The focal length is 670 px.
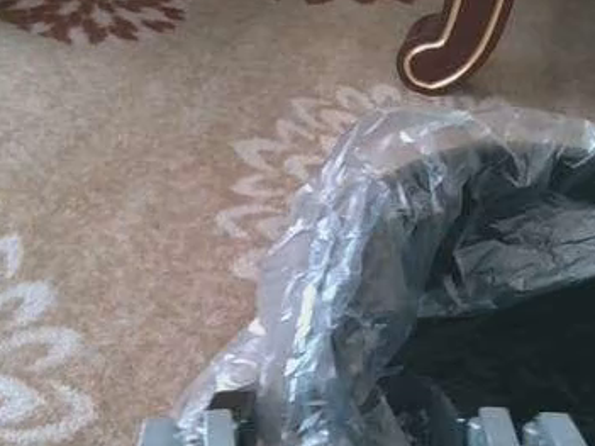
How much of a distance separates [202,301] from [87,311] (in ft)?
0.27

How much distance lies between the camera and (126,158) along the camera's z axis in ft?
1.94

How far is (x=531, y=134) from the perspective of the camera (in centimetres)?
24.4

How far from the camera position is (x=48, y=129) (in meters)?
0.60

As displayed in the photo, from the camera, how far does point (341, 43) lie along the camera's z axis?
787 millimetres

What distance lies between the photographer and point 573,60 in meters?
0.86

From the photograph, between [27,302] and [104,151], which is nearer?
[27,302]

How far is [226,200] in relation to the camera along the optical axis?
0.57 metres

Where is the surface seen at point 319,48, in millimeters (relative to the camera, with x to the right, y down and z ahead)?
(25, -199, 770)

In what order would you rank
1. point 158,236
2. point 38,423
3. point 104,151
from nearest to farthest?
point 38,423, point 158,236, point 104,151

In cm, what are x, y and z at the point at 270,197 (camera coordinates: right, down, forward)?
(-2.4, -2.2, 58.8)

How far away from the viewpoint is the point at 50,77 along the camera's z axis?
0.65m

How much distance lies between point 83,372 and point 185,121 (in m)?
0.28

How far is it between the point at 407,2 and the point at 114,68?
1.349 ft

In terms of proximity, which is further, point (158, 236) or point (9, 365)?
point (158, 236)

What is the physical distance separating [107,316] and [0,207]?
0.447 feet

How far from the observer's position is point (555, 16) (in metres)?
0.93

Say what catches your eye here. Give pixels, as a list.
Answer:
- bag liner [444,226]
